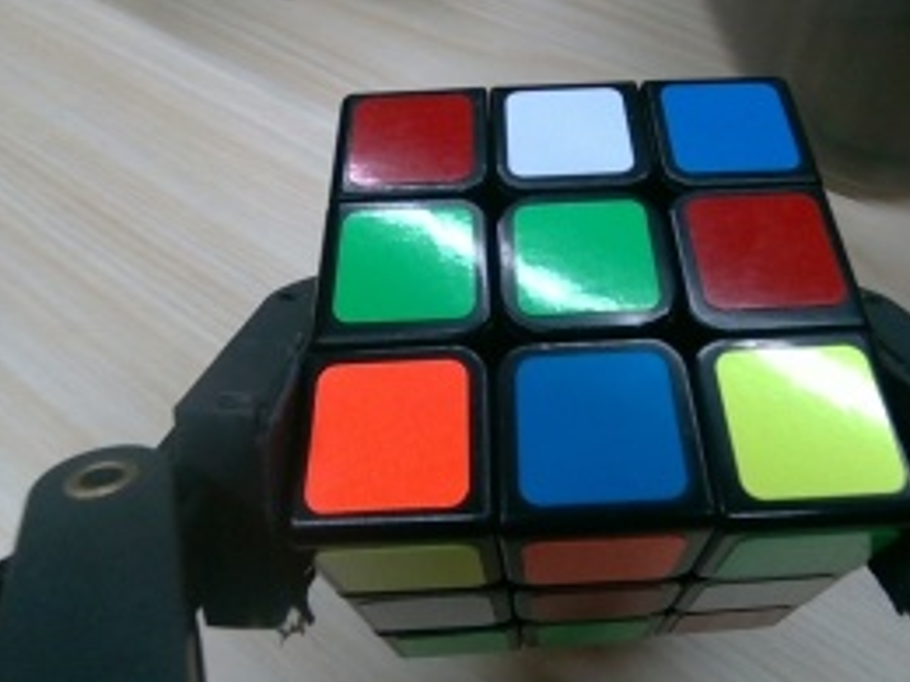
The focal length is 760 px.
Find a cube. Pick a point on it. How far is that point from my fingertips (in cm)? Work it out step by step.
Where the fingertips would meet: at (566, 320), depth ≈ 11.2 cm
Cube: at (603, 470), depth ≈ 5.9 cm
Ahead = object depth - fingertip depth = 5.9 - 11.2 = -5.3 cm
Right of the fingertips ≈ -0.1 cm
Down from the fingertips ≈ 0.9 cm
Total distance = sqrt(ahead^2 + right^2 + down^2) = sqrt((-5.3)^2 + (-0.1)^2 + 0.9^2) = 5.4 cm
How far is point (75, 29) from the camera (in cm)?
23.7
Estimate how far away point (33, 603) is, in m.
0.049
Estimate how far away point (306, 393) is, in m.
0.064
